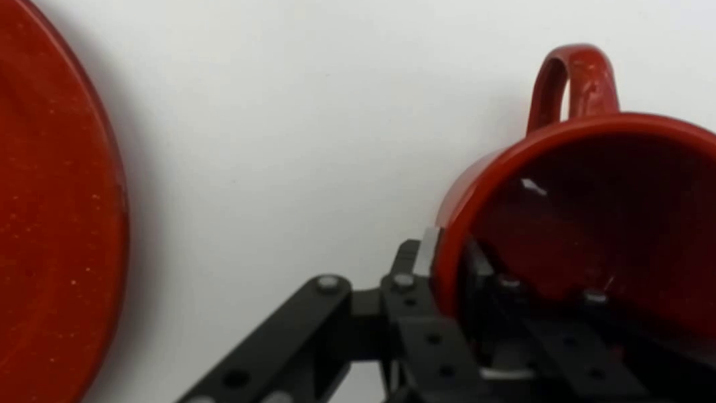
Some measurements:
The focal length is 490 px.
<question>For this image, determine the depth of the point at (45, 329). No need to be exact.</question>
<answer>22 cm.</answer>
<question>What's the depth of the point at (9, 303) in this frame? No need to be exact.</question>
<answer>23 cm.</answer>
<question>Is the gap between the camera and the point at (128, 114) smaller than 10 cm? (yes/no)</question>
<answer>No.</answer>
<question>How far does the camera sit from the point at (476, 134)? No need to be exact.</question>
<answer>21 cm.</answer>
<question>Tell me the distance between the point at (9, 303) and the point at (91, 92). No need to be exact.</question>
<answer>11 cm.</answer>
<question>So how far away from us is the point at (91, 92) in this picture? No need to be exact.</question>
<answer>20 cm.</answer>
